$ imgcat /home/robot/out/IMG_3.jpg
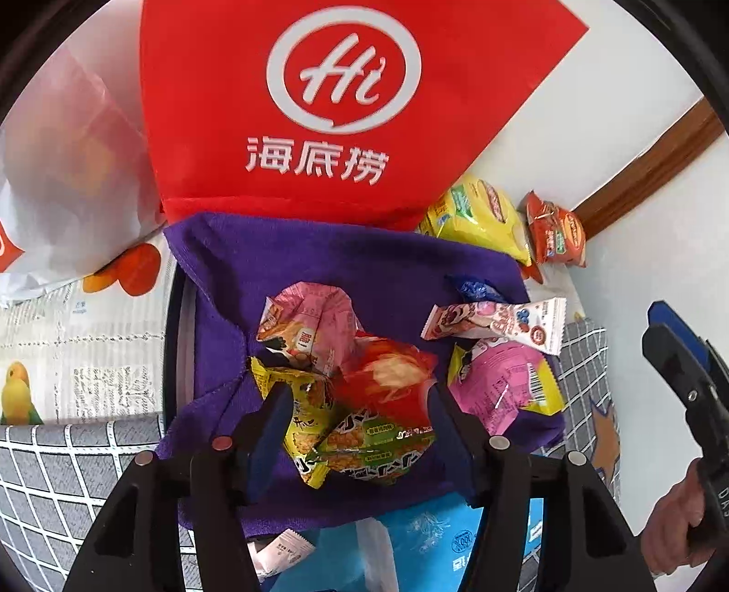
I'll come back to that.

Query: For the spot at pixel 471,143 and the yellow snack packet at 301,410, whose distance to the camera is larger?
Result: the spot at pixel 471,143
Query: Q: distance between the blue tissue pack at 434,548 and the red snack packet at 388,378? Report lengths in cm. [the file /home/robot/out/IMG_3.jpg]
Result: about 11.2 centimeters
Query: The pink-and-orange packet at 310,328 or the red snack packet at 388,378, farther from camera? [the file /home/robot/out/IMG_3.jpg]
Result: the pink-and-orange packet
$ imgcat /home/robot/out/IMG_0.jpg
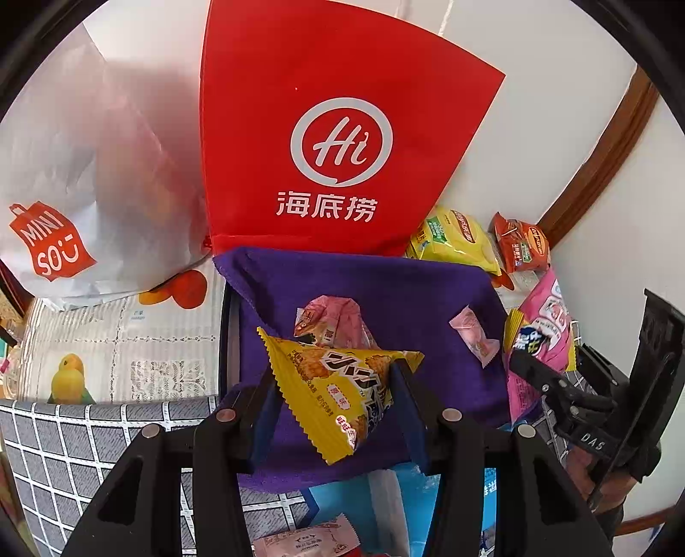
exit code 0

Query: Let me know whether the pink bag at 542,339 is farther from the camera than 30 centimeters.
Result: nope
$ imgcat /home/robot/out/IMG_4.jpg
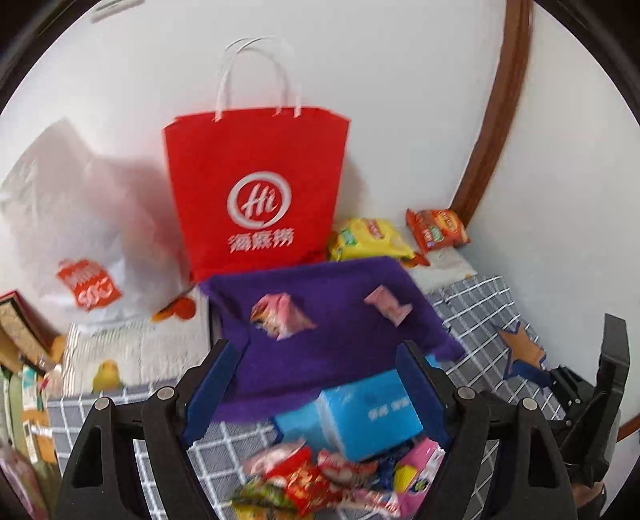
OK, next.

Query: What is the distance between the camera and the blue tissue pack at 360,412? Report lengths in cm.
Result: about 22.5 centimeters
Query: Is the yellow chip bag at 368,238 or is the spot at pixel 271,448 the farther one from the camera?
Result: the yellow chip bag at 368,238
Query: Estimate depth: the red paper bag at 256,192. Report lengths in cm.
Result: about 30.3 centimeters
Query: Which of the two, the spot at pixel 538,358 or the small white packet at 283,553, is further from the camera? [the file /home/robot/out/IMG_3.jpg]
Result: the spot at pixel 538,358
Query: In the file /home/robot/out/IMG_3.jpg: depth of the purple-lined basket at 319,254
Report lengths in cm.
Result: about 22.9 centimeters
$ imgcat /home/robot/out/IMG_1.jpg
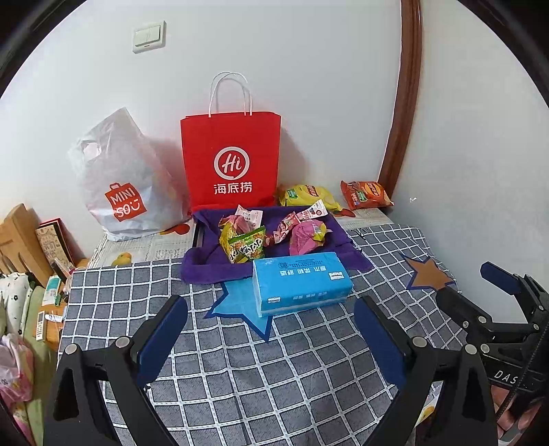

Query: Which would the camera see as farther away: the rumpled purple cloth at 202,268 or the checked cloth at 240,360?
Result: the rumpled purple cloth
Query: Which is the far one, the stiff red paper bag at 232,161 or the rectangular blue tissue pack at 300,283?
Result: the stiff red paper bag
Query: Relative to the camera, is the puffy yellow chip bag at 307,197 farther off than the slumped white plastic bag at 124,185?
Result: yep
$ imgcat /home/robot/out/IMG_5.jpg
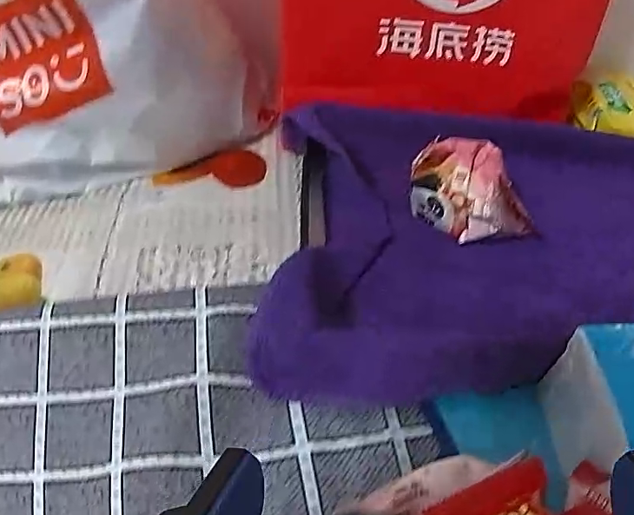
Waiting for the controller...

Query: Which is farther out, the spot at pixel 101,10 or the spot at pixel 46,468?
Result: the spot at pixel 101,10
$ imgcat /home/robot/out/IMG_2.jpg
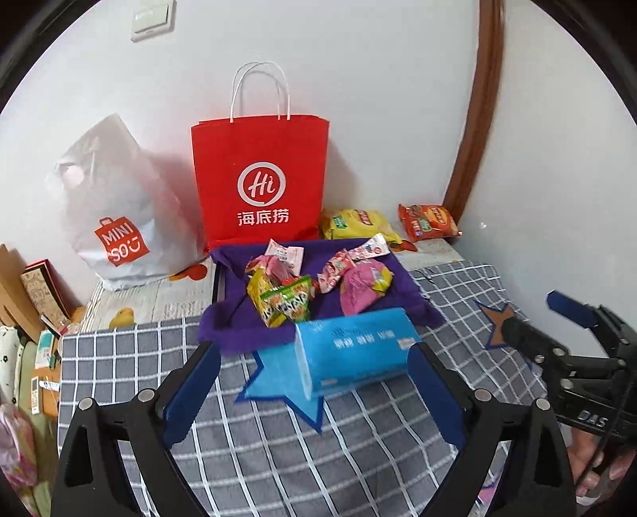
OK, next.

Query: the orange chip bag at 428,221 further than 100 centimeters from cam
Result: nope
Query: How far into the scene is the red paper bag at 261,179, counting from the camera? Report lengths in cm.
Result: about 39.5 centimeters
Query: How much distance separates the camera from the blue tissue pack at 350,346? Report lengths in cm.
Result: about 28.0 centimeters
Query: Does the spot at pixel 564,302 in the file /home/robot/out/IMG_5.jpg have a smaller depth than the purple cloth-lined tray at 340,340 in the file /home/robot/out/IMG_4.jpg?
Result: yep
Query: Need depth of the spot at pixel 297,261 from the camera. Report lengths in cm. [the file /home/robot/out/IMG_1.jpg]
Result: about 35.6 centimeters
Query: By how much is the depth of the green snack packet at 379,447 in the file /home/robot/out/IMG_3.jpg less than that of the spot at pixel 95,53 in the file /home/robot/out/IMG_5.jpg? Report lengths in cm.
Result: 15.7 centimeters
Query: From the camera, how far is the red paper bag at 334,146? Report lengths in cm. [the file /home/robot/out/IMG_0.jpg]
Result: about 18.7 centimeters
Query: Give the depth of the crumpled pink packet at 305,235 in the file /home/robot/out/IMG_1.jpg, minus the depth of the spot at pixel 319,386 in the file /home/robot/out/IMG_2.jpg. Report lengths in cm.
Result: 17.7 centimeters
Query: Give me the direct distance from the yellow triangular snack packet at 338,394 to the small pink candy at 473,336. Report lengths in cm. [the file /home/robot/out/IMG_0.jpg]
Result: about 24.9 centimeters
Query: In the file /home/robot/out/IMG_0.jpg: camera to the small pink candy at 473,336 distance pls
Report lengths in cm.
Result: about 28.0 centimeters
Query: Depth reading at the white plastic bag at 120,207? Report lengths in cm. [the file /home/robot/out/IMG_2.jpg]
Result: about 28.3 centimeters
